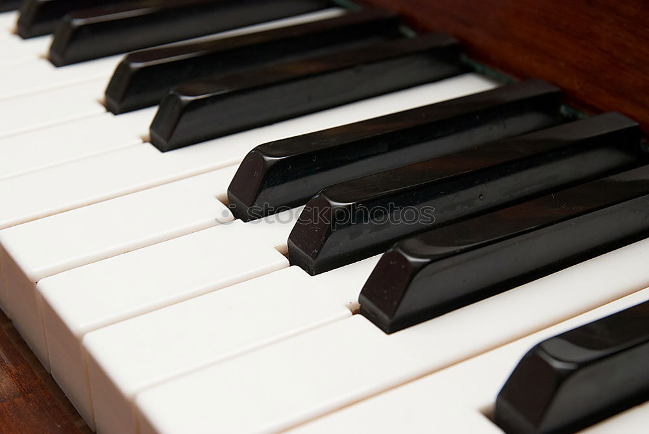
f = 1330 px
Input: Estimate the camera's range to the glossy black key at pixel column 457, row 188.
Output: 28.9 cm.
